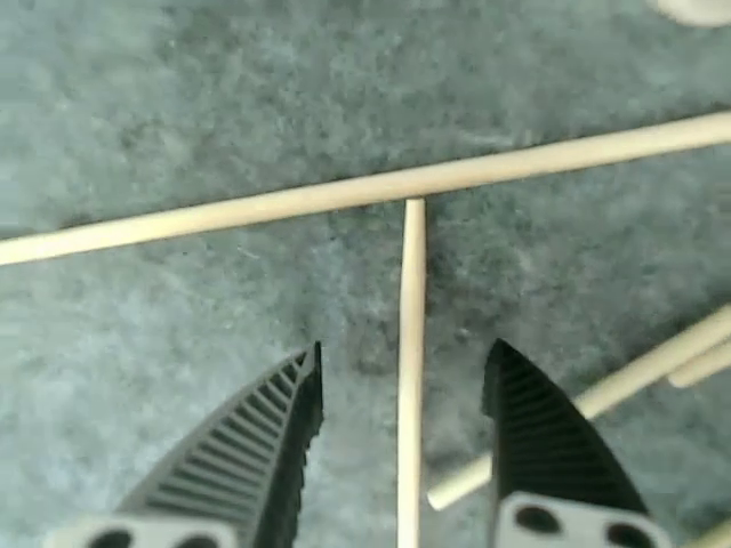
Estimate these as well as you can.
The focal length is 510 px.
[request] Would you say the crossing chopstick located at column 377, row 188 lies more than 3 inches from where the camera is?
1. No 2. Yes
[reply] 2
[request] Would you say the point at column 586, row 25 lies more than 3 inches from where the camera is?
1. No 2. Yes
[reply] 2
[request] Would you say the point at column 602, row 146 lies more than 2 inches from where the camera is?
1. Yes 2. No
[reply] 1
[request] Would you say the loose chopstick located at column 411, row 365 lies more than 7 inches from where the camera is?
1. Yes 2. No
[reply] 2
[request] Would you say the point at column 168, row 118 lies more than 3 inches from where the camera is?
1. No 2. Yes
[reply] 2
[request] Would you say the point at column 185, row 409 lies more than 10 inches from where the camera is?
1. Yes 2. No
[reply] 2
